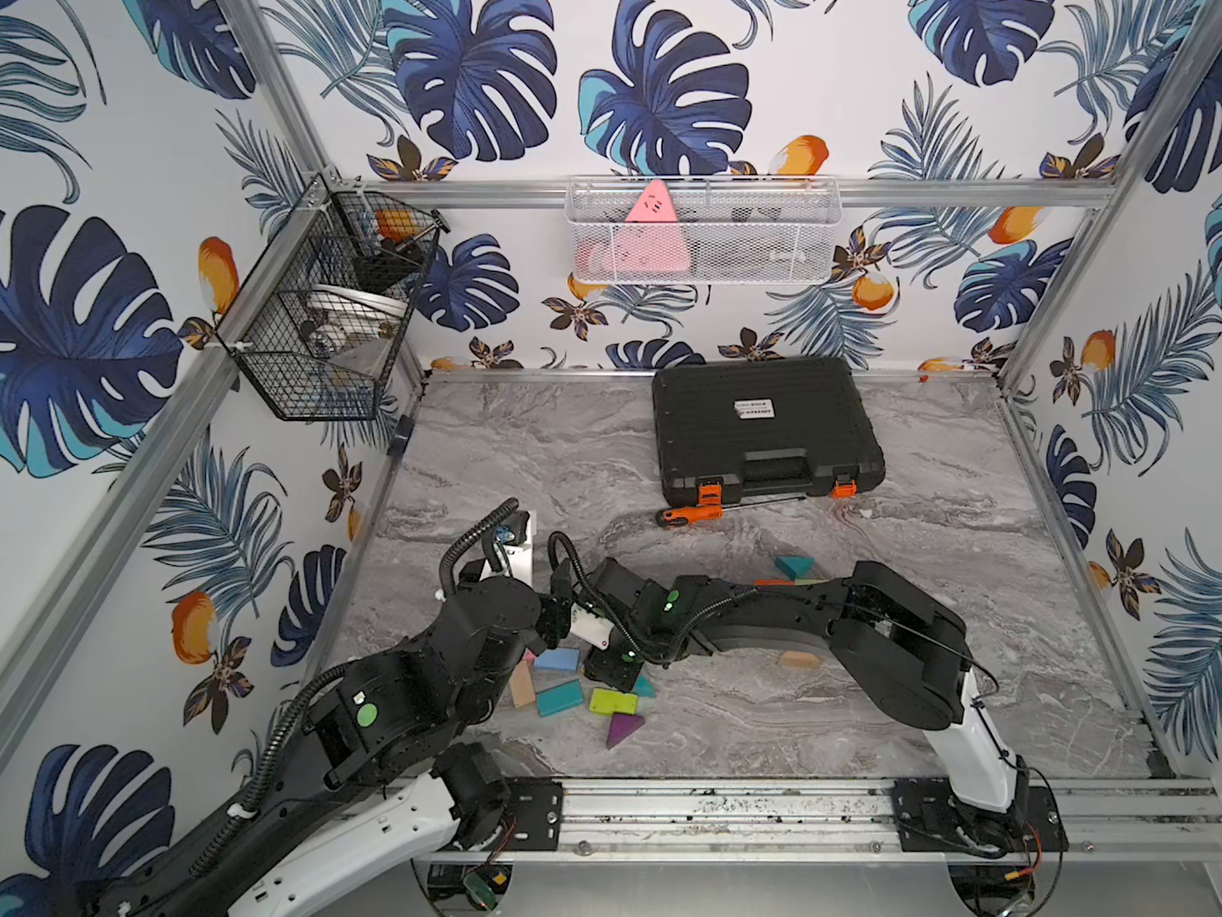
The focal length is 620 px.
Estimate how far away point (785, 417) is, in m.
1.08
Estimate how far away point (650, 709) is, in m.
0.85
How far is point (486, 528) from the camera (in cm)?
43.7
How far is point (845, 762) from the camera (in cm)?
80.5
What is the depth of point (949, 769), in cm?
61.9
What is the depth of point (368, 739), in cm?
44.6
